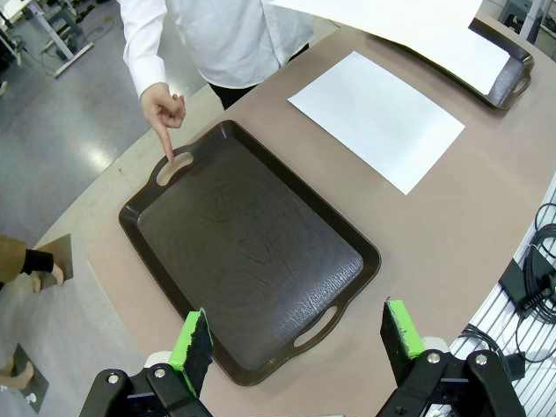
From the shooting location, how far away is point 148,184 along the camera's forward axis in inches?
22.25

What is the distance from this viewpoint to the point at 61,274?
1.46 m

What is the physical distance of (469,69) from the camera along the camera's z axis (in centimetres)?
58.9

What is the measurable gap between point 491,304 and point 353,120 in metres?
0.48

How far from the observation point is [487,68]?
0.59 m

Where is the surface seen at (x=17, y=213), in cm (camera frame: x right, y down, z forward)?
(-188.5, 2.7, 175.3)

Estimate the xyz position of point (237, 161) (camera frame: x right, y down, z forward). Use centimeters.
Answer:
(-7.5, -8.6, 57.5)

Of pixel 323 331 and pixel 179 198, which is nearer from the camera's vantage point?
pixel 323 331

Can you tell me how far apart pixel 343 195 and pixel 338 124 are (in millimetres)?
147

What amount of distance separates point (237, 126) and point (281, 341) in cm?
38.3

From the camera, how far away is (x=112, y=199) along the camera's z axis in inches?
64.64

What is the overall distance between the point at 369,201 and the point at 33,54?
13.617 ft

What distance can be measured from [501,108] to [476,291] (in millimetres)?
381

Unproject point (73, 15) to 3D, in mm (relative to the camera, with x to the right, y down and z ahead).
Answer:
(-2266, -2158, 2540)

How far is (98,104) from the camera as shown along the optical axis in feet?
6.56

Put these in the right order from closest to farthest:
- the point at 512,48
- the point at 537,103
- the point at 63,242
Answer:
the point at 537,103 → the point at 512,48 → the point at 63,242

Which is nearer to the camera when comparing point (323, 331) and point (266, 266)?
point (323, 331)

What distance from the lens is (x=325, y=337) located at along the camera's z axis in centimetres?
44.7

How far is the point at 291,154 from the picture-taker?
57.0cm

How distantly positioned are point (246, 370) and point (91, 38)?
10.743ft

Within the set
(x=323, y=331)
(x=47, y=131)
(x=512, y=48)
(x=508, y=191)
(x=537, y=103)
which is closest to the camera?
(x=323, y=331)

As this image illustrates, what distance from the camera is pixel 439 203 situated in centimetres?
49.7

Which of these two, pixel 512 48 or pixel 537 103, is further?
pixel 512 48
